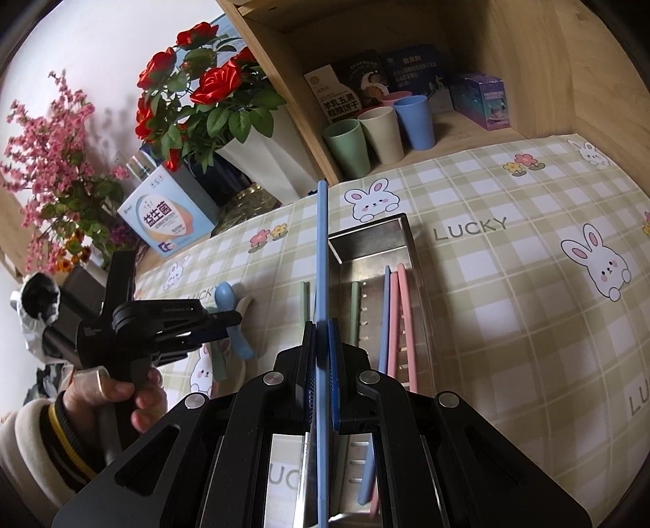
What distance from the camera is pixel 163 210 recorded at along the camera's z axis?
57.6 centimetres

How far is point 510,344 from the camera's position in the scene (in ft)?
0.499

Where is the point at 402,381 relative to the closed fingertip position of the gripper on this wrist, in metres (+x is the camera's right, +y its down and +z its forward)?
(0.064, 0.052, 0.049)

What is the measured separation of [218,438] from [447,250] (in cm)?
25.4

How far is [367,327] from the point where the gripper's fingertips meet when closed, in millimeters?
108

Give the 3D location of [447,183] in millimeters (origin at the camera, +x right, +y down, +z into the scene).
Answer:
(177, -121, 306)

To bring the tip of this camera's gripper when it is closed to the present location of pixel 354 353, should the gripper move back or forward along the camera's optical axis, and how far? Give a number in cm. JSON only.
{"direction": "back", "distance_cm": 3.5}

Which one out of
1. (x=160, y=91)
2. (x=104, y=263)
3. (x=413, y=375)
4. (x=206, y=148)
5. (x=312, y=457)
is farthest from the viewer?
(x=104, y=263)

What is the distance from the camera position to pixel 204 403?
0.063 meters

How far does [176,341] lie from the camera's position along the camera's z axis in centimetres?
23.2

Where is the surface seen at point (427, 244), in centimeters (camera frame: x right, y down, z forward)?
(11.7, -2.8, 25.7)

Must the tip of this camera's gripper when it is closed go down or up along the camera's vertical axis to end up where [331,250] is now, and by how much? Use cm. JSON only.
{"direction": "up", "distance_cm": 5.8}

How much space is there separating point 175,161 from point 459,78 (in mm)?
626

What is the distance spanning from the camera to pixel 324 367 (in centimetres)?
10.5

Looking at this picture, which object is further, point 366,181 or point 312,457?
point 366,181

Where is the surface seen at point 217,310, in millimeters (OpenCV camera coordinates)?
(-147, 57, 331)

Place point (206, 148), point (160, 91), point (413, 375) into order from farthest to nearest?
1. point (206, 148)
2. point (160, 91)
3. point (413, 375)

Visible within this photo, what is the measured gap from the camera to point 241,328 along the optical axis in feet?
0.984

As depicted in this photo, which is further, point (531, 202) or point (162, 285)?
point (162, 285)

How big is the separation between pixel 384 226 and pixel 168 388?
0.364 meters

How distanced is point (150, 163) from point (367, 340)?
2.490 ft

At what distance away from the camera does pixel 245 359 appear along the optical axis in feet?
0.867

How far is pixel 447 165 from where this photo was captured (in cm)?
33.1

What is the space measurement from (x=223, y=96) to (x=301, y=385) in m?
0.342

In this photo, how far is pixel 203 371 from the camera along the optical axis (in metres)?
0.280

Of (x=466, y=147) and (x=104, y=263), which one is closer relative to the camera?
(x=466, y=147)

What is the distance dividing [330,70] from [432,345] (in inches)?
21.86
